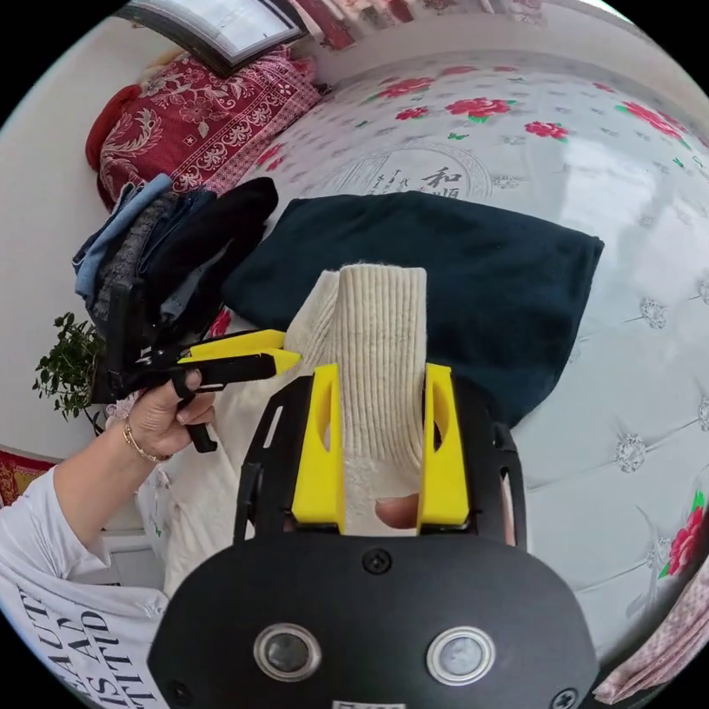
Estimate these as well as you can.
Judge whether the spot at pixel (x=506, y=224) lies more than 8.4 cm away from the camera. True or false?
True.
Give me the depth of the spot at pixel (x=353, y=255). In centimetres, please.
24.5 cm.
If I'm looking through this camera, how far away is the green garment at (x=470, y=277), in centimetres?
17.1 cm.
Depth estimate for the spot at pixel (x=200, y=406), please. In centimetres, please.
20.4 cm.
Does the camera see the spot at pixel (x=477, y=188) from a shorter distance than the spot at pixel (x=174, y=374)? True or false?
False.
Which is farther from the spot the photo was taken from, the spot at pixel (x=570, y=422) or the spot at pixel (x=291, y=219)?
The spot at pixel (x=291, y=219).
